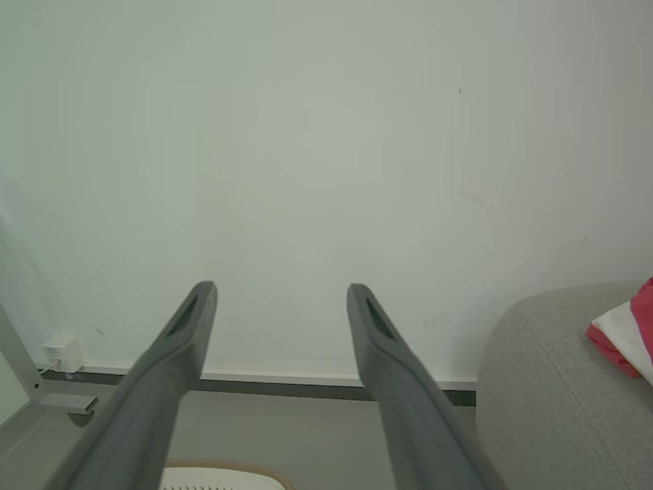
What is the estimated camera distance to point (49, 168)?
66.2 centimetres

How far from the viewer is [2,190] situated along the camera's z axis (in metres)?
0.703

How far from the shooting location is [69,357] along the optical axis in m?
0.810

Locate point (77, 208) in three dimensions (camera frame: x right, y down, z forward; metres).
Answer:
(-0.560, -0.085, 0.686)

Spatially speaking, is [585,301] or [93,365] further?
[93,365]

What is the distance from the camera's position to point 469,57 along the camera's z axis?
502 millimetres

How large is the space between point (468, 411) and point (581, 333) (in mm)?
400

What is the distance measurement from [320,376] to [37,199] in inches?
30.55

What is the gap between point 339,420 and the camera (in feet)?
2.278

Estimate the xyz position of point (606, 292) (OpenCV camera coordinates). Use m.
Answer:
(0.333, 0.057, 0.422)

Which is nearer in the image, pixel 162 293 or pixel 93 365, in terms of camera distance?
pixel 162 293

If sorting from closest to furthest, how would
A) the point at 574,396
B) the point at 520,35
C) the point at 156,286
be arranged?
the point at 574,396 → the point at 520,35 → the point at 156,286

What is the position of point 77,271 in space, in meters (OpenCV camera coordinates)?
(-0.621, 0.065, 0.750)

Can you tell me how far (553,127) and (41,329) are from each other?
127.0 centimetres

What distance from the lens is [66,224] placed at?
70.5 centimetres

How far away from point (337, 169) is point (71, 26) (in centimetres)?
54.4

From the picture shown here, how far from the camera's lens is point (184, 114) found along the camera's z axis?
0.584m

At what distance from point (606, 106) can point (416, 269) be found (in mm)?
345

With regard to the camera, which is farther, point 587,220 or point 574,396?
point 587,220

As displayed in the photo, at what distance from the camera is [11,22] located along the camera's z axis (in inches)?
22.22

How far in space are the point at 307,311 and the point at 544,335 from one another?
415 millimetres

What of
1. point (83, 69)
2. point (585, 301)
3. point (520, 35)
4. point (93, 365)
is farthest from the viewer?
point (93, 365)

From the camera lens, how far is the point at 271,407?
2.442 ft
